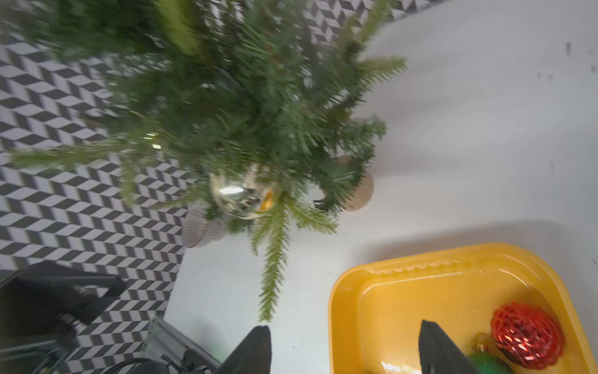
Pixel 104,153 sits 21.8 cm from the camera.
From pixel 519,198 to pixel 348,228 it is 22.1 cm.
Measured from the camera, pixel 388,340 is 28.5 cm away.
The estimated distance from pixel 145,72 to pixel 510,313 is 36.2 cm.
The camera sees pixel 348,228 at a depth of 37.4 cm.
